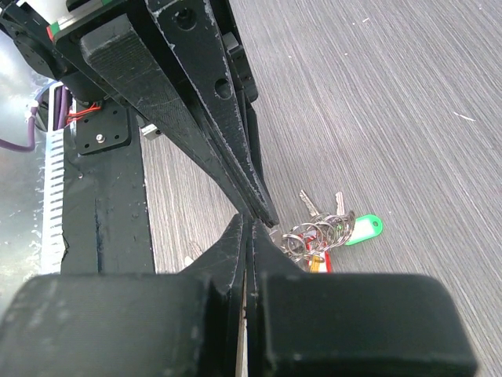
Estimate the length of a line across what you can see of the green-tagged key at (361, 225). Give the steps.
Physical size ≈ 2.3 cm
Endpoints: (358, 217), (366, 239)
Size in pixels = √((366 - 358)² + (239 - 217)²) = 23 px
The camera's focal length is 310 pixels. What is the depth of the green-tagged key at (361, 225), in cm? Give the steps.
Distance = focal length × physical size / size in pixels = 310 × 2.3 / 23 = 31.0 cm
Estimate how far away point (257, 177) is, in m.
0.161
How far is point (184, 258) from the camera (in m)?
0.319
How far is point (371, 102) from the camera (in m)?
0.363
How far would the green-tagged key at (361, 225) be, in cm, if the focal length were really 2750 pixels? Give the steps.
Distance = focal length × physical size / size in pixels = 2750 × 2.3 / 23 = 275.0 cm
